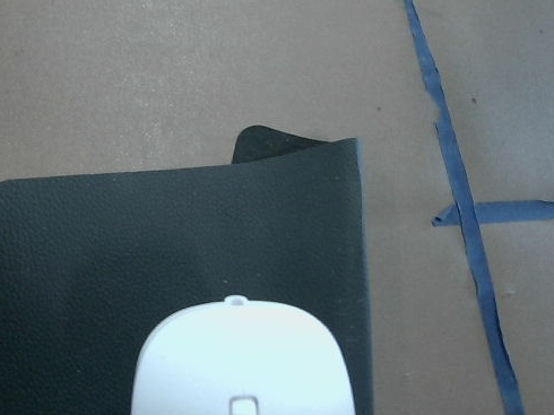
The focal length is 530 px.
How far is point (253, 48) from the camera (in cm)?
23.9
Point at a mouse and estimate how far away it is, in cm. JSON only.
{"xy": [242, 380], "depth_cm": 13.5}
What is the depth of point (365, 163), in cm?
23.5
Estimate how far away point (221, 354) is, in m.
0.136
